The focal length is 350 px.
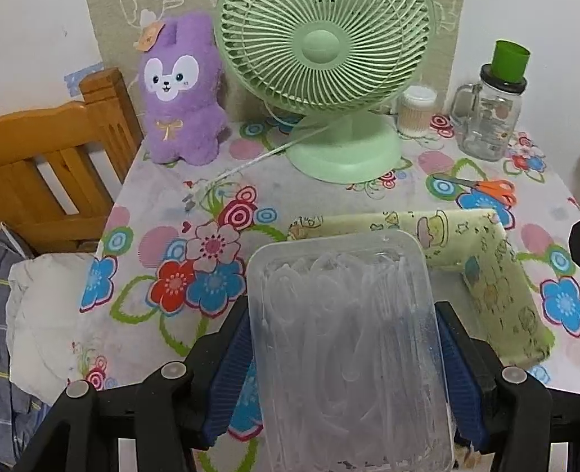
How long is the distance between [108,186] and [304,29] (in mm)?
587

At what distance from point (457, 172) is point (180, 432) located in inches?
19.55

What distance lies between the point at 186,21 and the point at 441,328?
50.8 cm

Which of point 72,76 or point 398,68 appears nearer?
point 398,68

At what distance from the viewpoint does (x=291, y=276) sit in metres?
0.121

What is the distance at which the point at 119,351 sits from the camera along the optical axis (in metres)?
0.336

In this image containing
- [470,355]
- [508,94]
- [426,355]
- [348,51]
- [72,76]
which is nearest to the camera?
[470,355]

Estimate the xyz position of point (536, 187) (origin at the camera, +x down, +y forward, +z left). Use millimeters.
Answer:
(-71, 427, -373)

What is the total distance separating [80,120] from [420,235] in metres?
0.580

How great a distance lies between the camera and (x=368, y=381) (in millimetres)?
102

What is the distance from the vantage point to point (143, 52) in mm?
429

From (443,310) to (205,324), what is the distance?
0.971 ft

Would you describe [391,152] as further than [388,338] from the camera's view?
Yes

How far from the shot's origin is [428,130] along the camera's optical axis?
51.4cm

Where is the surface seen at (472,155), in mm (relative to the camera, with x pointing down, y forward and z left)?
(-125, 477, -283)

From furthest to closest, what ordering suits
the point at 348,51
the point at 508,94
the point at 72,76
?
1. the point at 72,76
2. the point at 508,94
3. the point at 348,51

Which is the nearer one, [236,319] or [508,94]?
[236,319]

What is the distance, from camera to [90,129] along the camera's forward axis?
0.531 metres

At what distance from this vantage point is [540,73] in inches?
18.83

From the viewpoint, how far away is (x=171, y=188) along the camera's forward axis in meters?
0.487

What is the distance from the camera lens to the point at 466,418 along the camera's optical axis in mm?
67

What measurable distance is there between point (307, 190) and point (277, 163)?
0.074m

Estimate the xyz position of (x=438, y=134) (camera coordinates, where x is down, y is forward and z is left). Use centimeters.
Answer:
(-16.8, 51.8, -24.3)
